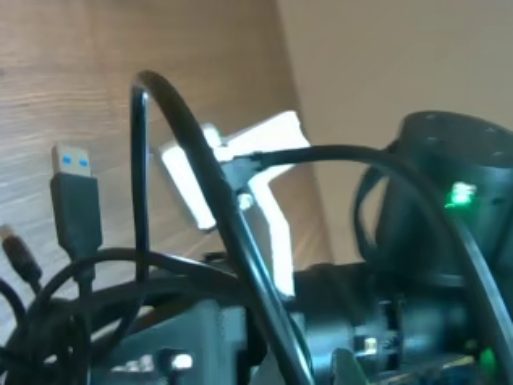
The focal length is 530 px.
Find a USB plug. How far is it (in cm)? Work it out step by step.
Location: (76, 199)
Edge pixels: (70, 146), (80, 257)
Span in pixels = sqrt((80 - 70)^2 + (257 - 146)^2) = 111 px
Physical span: about 4.2 cm
Distance = focal length * physical span / span in pixels = 530 * 4.2 / 111 = 20.1 cm
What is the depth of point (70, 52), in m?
0.365
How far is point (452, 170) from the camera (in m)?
0.195
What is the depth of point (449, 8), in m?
0.776
